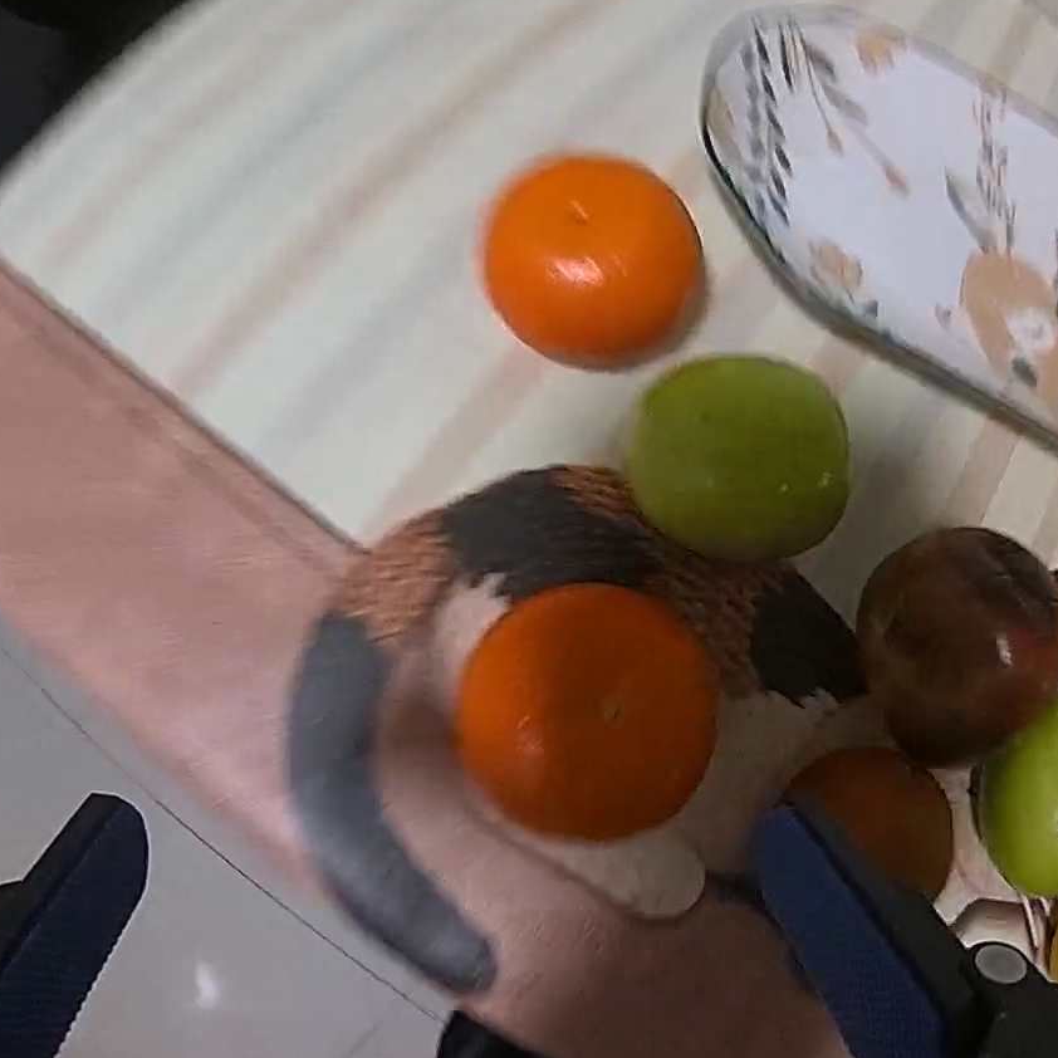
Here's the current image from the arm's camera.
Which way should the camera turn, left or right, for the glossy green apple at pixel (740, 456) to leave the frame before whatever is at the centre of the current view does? Left.
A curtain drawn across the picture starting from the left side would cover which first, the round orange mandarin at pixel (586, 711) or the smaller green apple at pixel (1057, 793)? The round orange mandarin.
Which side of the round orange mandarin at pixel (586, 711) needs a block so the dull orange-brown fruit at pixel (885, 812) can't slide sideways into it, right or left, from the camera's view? Right.
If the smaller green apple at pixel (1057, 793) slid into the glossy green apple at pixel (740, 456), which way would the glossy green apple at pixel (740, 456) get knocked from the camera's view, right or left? Left.
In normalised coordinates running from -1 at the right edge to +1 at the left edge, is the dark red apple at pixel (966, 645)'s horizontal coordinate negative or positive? Negative.
